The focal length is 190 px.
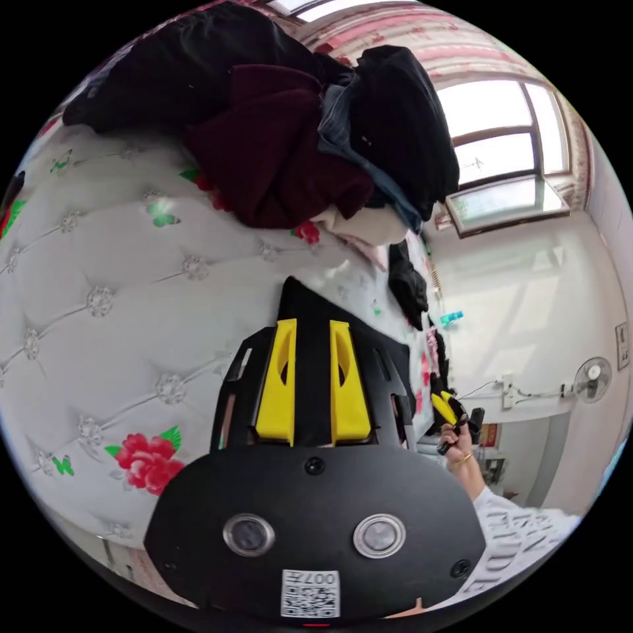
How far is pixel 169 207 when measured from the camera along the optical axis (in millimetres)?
191

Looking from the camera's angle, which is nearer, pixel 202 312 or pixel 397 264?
pixel 202 312

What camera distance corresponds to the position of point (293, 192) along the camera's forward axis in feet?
0.96

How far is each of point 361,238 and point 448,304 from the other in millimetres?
2016

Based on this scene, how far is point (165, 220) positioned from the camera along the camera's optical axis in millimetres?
187

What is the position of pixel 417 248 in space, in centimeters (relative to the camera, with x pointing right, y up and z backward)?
(94.5, 70.9, -156.3)

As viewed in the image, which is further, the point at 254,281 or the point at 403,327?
the point at 403,327

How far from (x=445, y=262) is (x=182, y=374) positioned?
8.663 ft

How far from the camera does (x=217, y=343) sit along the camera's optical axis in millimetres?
229

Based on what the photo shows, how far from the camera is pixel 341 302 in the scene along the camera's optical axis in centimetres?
45.3

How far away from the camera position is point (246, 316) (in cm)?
26.8

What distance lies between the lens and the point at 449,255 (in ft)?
6.31

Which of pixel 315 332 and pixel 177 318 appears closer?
pixel 177 318

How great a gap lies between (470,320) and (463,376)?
0.64m

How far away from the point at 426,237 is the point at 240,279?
261.5 cm

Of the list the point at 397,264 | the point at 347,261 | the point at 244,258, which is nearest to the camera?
the point at 244,258

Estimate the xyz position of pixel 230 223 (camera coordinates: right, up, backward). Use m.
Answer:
(-0.149, 0.166, -0.267)

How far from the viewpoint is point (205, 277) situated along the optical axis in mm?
229

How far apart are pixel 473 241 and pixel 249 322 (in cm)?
262.4

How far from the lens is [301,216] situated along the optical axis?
33.0 cm

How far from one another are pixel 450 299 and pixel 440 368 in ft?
3.71

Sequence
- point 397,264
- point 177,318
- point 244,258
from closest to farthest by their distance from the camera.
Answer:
point 177,318 < point 244,258 < point 397,264

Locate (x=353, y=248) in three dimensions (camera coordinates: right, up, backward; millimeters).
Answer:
(106, 227, -548)
